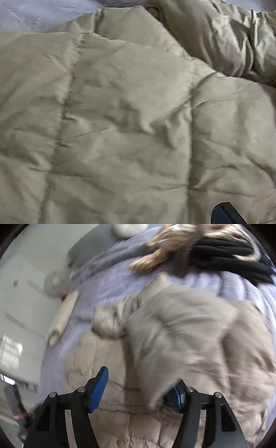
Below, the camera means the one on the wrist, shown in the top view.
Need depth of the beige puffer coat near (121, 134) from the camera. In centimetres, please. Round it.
Maybe 18 centimetres.
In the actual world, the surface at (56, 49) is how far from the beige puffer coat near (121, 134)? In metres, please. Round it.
0.08 metres or so.
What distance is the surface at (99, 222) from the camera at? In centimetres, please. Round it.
The surface at (99, 222) sits about 15 centimetres away.
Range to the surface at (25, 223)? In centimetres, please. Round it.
14 centimetres or so.
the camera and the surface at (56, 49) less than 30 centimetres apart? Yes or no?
yes
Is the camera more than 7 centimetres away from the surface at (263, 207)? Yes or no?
yes
